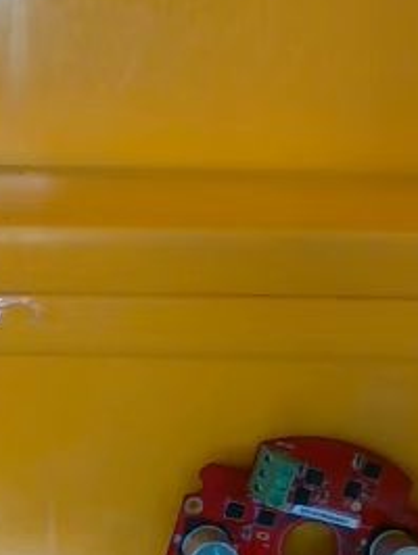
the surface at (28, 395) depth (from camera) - 25.2 centimetres.
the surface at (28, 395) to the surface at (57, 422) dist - 1.3 centimetres.
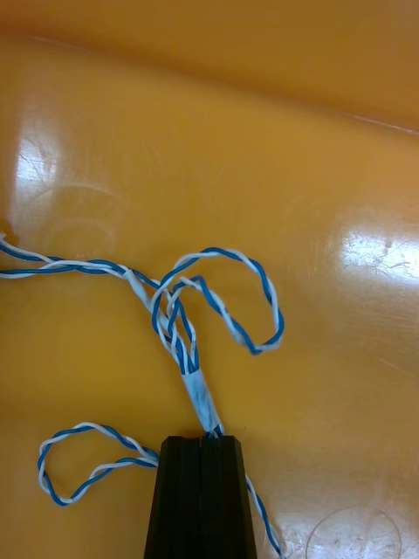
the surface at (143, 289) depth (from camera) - 10.3 centimetres.
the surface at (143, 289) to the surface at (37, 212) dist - 3.8 centimetres.
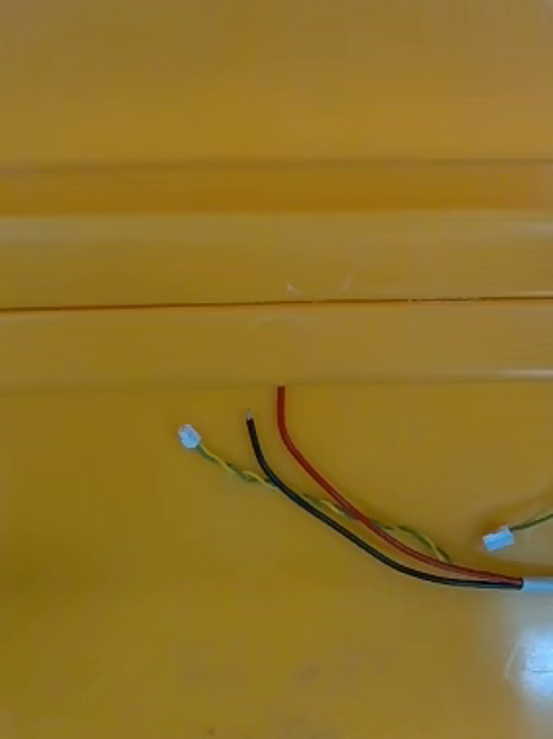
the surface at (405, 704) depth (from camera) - 23.9 centimetres.
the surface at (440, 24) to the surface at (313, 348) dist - 9.3 centimetres.
